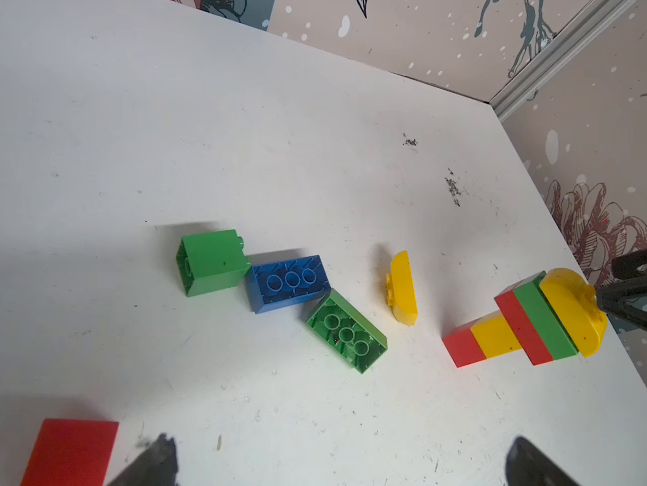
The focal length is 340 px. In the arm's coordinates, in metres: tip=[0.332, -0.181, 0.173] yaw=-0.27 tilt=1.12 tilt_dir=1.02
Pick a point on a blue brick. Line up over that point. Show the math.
Blue brick: pixel (282, 283)
Spot straight below the gripper: (209, 476)
Gap right in the image ≈ 0.027 m
Gap up in the image ≈ 0.125 m
Image right, in the arm's axes = (cos(yaw), sin(yaw)) = (cos(-0.27), sin(-0.27)) = (0.964, -0.267)
Image up, in the arm's axes = (-sin(yaw), cos(yaw)) = (0.267, 0.964)
Move = gap right · image right + gap up · image up = 0.027 · (0.964, -0.267) + 0.125 · (0.267, 0.964) = (0.059, 0.113) m
Goal = tip + move = (0.332, -0.181) + (0.059, 0.113) = (0.391, -0.068) m
Distance to move = √(0.059² + 0.113²) = 0.127 m
Lined up before the move (within 0.02 m)? 0.127 ≥ 0.02, so no
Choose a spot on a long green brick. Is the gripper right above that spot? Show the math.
Long green brick: pixel (548, 325)
Spot straight below the gripper: (209, 476)
Gap right in the image ≈ 0.228 m
Gap up in the image ≈ 0.102 m
Image right, in the arm's axes = (cos(yaw), sin(yaw)) = (cos(-0.27), sin(-0.27)) = (0.964, -0.267)
Image up, in the arm's axes = (-sin(yaw), cos(yaw)) = (0.267, 0.964)
Move = gap right · image right + gap up · image up = 0.228 · (0.964, -0.267) + 0.102 · (0.267, 0.964) = (0.247, 0.037) m
Goal = tip + move = (0.332, -0.181) + (0.247, 0.037) = (0.579, -0.144) m
Distance to move = √(0.247² + 0.037²) = 0.250 m
Lined up (within 0.02 m)? 0.250 ≥ 0.02, so no
